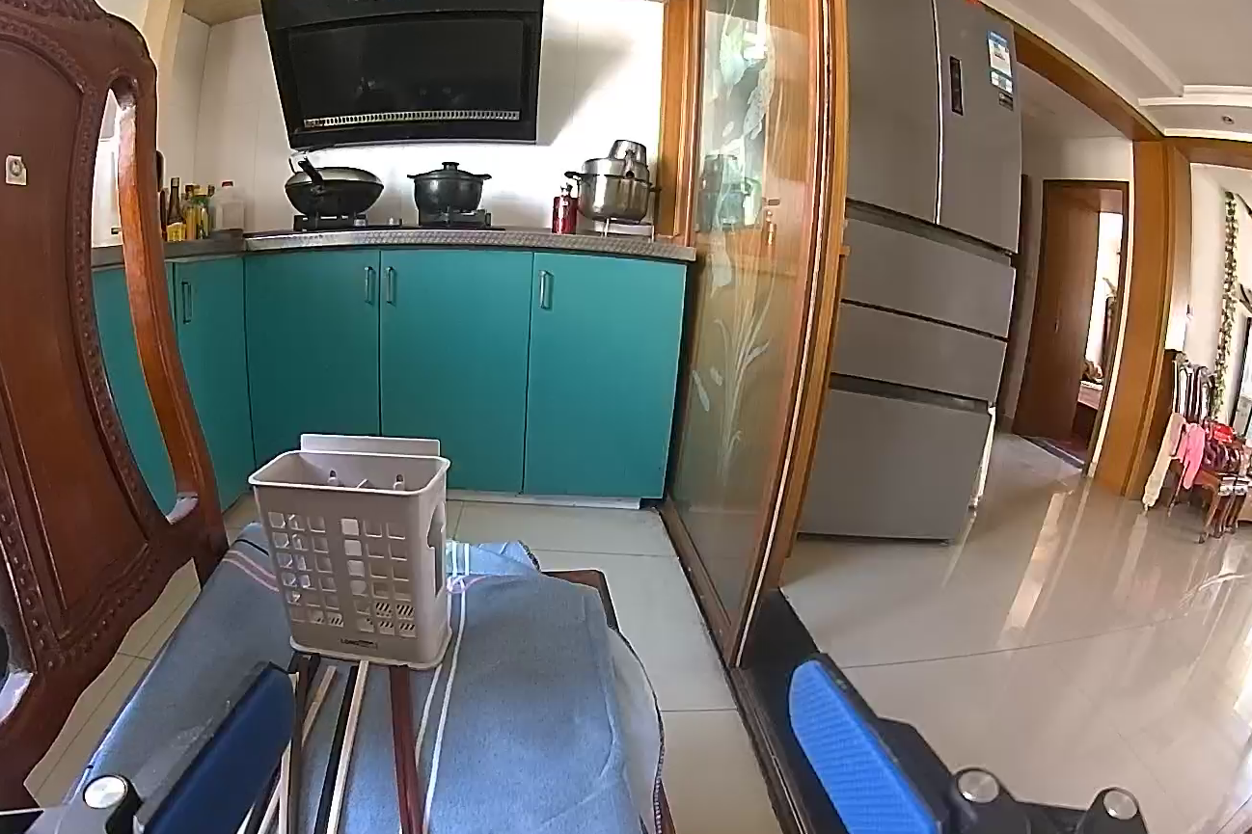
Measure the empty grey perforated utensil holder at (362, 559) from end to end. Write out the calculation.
Physical size ≈ 17.9 cm
Edges: (348, 657), (349, 435)
Apparent size = √((349 − 348)² + (657 − 435)²) = 222 px
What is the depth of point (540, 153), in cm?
180.1
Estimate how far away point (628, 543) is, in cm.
159.8
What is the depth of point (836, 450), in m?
1.520
